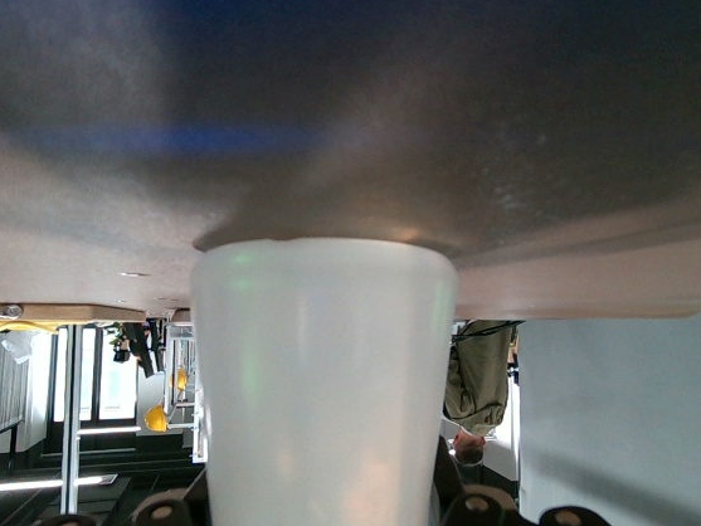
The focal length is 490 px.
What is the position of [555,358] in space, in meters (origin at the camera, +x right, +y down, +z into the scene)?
(0.815, 0.378, 1.891)

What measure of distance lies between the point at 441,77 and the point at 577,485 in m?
2.08

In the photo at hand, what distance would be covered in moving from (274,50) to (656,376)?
173.2 cm

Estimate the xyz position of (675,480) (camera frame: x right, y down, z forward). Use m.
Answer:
(0.953, 0.637, 1.365)

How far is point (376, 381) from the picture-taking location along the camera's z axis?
4.08 inches

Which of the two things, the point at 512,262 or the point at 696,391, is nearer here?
the point at 512,262

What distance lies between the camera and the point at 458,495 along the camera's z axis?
116mm

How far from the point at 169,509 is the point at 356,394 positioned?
5.3 centimetres

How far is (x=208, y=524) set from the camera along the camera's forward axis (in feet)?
0.39

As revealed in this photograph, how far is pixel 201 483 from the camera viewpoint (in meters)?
0.12

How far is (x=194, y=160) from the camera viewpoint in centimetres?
6.4

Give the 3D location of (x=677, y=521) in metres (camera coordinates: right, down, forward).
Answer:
(0.956, 0.756, 1.355)

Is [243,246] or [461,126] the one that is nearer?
[461,126]

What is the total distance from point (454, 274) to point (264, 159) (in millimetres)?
74

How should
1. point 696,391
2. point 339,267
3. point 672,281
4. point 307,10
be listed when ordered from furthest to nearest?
point 696,391 > point 672,281 > point 339,267 > point 307,10

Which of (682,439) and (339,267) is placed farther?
(682,439)

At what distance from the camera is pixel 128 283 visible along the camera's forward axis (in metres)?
0.25

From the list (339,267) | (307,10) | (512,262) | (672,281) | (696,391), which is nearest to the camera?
(307,10)

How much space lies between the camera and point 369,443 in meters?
0.10

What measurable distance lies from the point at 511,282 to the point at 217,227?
0.458 ft

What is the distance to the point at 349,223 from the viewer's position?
0.317 feet

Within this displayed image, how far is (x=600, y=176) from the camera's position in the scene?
66 mm

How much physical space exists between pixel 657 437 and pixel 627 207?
5.597 feet
